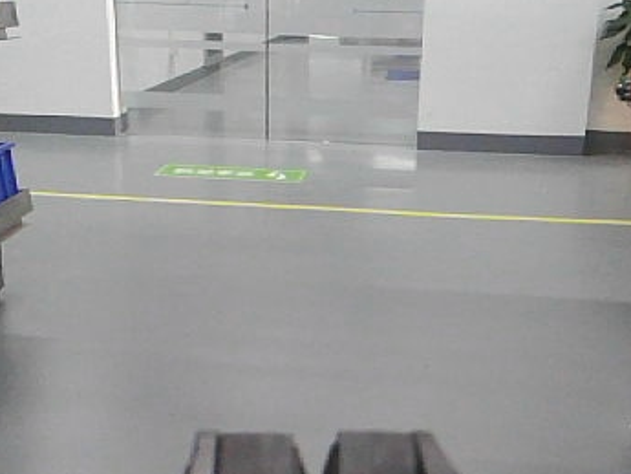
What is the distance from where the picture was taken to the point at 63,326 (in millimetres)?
2629

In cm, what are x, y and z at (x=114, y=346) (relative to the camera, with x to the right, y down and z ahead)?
(-56.0, 30.7, 249.6)

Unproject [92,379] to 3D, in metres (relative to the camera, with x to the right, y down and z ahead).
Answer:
(-0.572, 0.368, 2.299)

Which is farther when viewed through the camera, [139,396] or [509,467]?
[139,396]

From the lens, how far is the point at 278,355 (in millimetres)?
2445

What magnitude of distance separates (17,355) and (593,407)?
4.933ft

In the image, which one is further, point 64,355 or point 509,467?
point 64,355

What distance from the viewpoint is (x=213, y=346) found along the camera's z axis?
8.219 feet

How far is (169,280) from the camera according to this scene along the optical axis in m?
3.014

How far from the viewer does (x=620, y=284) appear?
3021 mm

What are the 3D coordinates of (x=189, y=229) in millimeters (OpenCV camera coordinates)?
(-505, -29, 3596)

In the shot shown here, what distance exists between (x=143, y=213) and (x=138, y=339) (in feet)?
4.474

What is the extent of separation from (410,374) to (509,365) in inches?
11.00

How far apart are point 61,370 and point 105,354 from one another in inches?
5.47

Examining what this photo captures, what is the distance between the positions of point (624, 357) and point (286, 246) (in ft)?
4.521

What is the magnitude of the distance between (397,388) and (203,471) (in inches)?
86.55

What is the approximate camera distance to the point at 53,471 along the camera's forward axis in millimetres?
1885

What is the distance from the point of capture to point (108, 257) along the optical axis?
325.6 cm

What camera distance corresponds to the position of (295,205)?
3.987m

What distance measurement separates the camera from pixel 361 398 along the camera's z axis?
2217 millimetres
